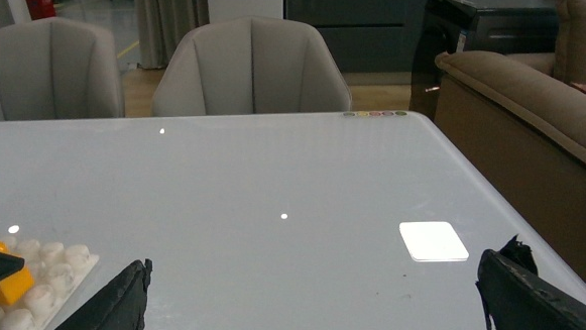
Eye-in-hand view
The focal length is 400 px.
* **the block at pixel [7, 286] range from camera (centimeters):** 37.8
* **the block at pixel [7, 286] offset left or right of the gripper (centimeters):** 25.2 to the left
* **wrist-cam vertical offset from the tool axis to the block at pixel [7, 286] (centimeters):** 21.2 down
